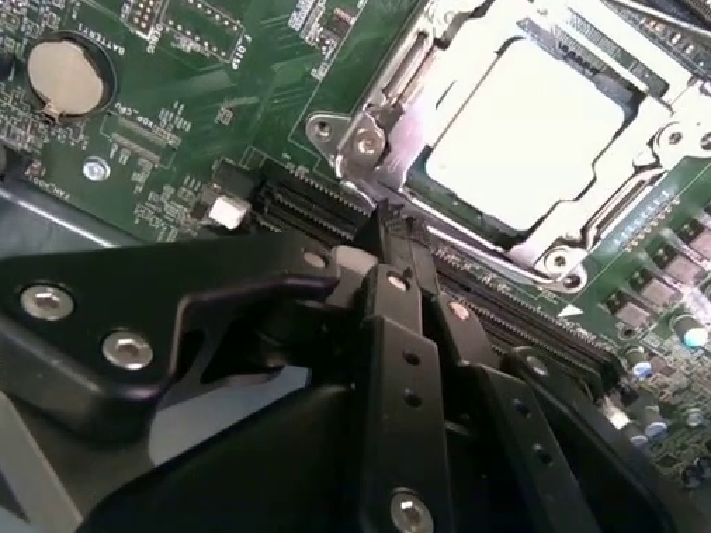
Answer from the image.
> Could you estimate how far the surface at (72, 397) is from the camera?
6 cm
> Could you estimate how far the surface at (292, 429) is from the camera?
8 cm
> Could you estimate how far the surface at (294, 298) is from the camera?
10 cm
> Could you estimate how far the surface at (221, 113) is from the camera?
16 cm
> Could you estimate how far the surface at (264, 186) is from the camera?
15 cm
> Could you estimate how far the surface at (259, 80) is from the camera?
15 cm
